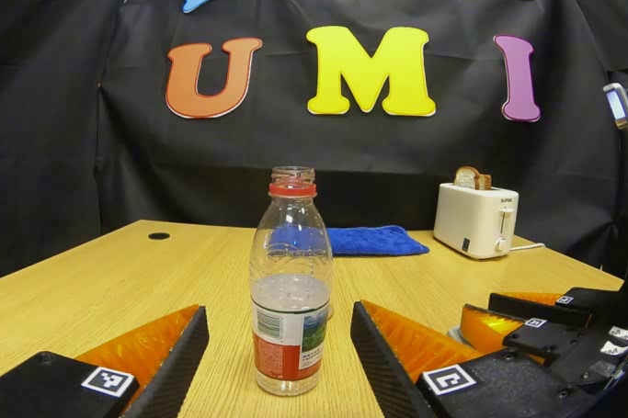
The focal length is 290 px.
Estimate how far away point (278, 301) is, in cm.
16.8
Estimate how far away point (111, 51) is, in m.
0.785
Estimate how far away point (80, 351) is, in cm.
20.5
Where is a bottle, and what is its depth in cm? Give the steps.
Pixel: (292, 248)
Edge pixels: (250, 281), (332, 281)
Size in pixels = 332 - 250 = 82 px
Real size ≈ 5.1 cm
Depth = focal length * real size / size in pixels = 290 * 5.1 / 82 = 18.0 cm
